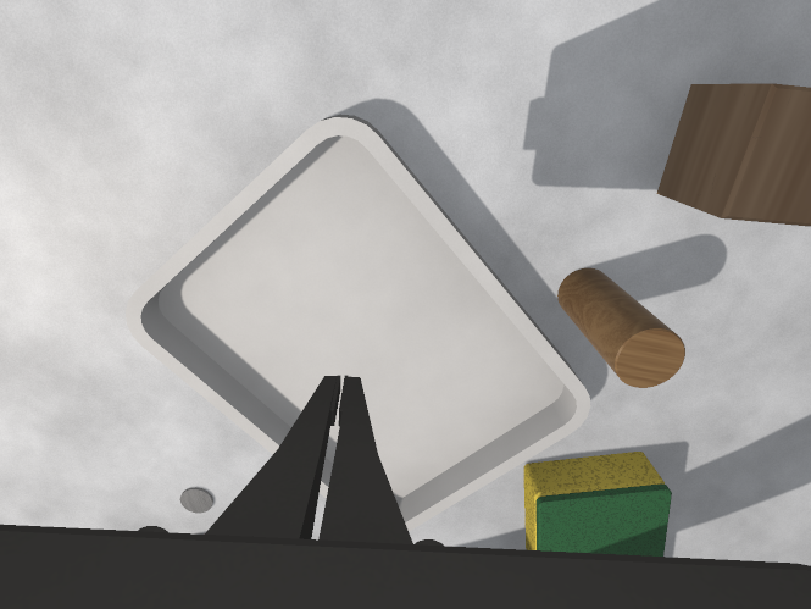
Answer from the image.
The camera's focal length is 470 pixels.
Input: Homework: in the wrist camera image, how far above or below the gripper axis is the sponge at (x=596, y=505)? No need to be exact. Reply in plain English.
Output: Looking through the wrist camera, the vertical separation between the gripper's forward line and the sponge at (x=596, y=505) is 143 millimeters down.
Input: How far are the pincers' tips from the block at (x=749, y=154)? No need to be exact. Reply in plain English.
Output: The block at (x=749, y=154) sits 171 millimeters from the gripper's fingertips.
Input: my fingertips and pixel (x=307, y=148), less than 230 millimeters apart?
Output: Yes
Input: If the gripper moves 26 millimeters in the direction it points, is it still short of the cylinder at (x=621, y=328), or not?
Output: Yes
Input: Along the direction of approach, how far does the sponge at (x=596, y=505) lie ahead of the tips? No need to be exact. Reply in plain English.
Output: In the gripper's forward direction, the gap from the tips to the sponge at (x=596, y=505) measures 91 millimeters.
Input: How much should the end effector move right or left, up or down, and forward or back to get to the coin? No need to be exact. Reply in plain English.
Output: The three-part move needed to put the fingertips on the coin is 111 millimeters to the left, 171 millimeters down and 116 millimeters forward.
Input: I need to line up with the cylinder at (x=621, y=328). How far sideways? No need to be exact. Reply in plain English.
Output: Laterally, the cylinder at (x=621, y=328) lies away from the gripper tips by 106 millimeters to the right.
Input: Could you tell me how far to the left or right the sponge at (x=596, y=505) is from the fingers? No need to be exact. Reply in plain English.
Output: The TCP must translate sideways to align with the sponge at (x=596, y=505), by 129 millimeters to the right.
